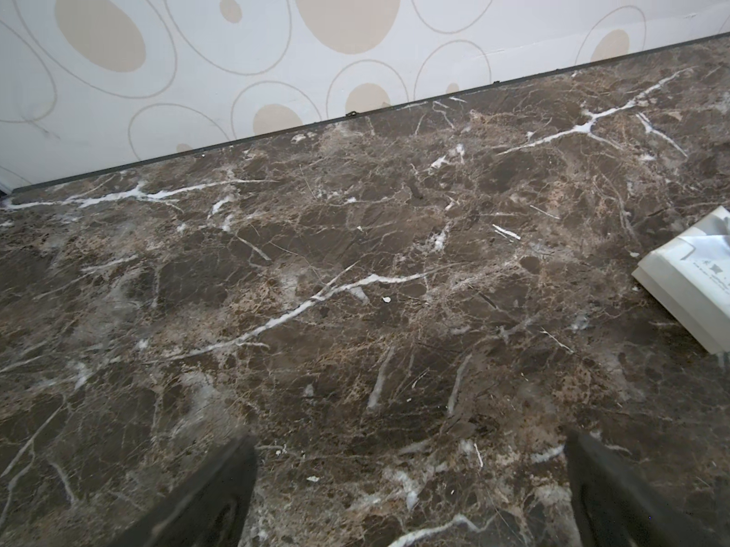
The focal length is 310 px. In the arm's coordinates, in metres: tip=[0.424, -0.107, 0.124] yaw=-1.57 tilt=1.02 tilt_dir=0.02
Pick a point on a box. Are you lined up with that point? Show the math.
Box: pixel (728, 284)
Where the gripper would land, going straight down: (416, 464)
Error right in the image ≈ 0.202 m
Error up in the image ≈ 0.091 m
Image right, in the arm's axes = (cos(yaw), sin(yaw)) = (cos(-1.57), sin(-1.57)) = (0.001, -1.000)
Image up, in the arm's axes = (-sin(yaw), cos(yaw)) = (1.000, 0.001)
Move = error right × image right + error up × image up = 0.202 × (0.001, -1.000) + 0.091 × (1.000, 0.001) = (0.091, -0.202) m
Goal = tip + move = (0.424, -0.107) + (0.091, -0.202) = (0.515, -0.309) m
Length of the move = √(0.091² + (-0.202)²) = 0.222 m
Lined up (within 0.02 m)? 0.222 ≥ 0.02, so no
